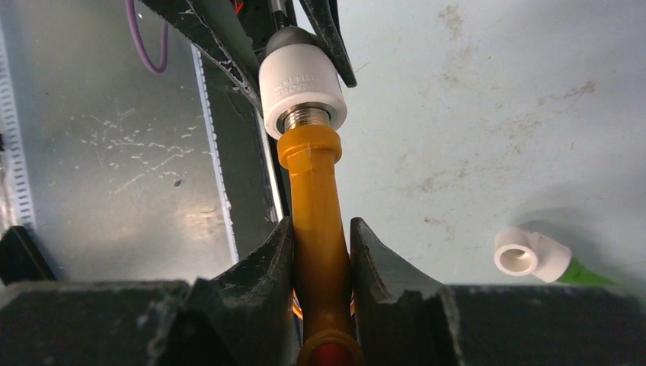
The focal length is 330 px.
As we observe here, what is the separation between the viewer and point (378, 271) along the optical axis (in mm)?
85

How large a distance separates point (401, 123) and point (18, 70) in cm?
59.8

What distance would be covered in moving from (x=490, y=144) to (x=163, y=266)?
0.430m

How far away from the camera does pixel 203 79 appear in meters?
0.416

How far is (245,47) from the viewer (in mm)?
156

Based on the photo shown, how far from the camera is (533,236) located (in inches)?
11.54

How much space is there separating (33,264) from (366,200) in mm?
512

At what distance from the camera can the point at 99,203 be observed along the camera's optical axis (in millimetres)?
470

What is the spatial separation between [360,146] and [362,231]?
0.255 m

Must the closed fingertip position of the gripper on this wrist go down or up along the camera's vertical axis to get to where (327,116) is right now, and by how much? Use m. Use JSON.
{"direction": "up", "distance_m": 0.047}

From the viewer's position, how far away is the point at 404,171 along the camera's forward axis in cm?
35.4

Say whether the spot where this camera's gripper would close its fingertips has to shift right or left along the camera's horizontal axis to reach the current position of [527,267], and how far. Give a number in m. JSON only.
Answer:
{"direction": "right", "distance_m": 0.177}

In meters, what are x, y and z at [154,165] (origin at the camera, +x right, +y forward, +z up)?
(-0.232, 0.441, 0.025)

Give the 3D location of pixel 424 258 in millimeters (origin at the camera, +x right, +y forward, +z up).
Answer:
(106, 350, -80)

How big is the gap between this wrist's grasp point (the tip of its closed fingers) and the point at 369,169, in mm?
224

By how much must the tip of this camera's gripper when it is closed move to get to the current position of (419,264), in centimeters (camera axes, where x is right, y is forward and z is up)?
(10.1, 20.3, -7.0)

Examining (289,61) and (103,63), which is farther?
(103,63)

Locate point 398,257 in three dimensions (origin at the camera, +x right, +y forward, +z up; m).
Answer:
(0.021, 0.097, -0.022)

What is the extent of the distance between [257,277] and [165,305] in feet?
0.155

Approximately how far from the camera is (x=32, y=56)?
0.503 meters

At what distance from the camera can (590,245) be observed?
1.009ft

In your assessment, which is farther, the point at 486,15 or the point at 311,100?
the point at 486,15

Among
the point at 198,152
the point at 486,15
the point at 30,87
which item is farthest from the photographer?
the point at 30,87

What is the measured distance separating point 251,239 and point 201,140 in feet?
0.467

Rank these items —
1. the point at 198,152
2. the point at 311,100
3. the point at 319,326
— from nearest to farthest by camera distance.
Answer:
1. the point at 319,326
2. the point at 311,100
3. the point at 198,152

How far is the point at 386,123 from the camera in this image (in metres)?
0.359

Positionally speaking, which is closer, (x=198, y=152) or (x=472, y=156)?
(x=472, y=156)
